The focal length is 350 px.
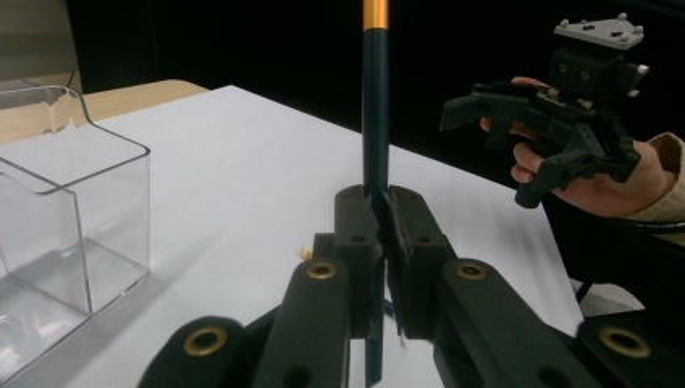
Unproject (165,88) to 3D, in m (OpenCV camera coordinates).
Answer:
(-0.270, -0.162, 0.530)

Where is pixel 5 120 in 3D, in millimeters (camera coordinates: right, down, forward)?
(-156, -34, 161)

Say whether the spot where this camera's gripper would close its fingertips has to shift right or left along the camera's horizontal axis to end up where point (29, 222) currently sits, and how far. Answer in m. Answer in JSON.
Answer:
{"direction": "left", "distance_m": 0.127}

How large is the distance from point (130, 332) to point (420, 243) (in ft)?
0.601

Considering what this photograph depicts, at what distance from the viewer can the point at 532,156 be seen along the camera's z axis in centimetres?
31.6

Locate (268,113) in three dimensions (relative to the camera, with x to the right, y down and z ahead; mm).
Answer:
(-105, -114, 497)

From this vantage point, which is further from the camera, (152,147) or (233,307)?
(152,147)

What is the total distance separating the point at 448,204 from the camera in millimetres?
407

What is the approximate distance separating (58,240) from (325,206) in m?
0.217

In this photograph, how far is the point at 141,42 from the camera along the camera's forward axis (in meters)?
1.043

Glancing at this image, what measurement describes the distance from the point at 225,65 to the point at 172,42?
0.217 meters

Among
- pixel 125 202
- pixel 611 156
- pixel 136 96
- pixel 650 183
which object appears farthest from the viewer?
pixel 136 96

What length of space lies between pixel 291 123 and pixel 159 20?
81.1 centimetres

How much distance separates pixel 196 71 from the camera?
40.10 inches

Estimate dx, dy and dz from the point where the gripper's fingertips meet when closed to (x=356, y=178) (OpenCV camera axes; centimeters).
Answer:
(0.6, -2.5, 28.5)

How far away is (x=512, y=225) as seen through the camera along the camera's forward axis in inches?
16.00

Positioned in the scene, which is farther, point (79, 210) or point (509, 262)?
point (509, 262)

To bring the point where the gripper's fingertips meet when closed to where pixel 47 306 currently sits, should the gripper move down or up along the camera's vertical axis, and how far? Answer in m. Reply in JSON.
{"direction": "down", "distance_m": 0.042}

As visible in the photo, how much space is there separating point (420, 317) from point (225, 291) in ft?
0.600

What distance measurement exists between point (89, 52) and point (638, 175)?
1.331 m

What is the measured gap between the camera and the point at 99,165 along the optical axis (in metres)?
0.186

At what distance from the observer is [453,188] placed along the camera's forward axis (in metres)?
0.449

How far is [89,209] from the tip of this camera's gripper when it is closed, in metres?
0.128

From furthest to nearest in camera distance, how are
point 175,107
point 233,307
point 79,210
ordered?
1. point 175,107
2. point 233,307
3. point 79,210

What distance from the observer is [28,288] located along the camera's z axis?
5.59 inches

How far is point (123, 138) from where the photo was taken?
17.9 centimetres

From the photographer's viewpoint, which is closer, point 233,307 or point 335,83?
point 233,307
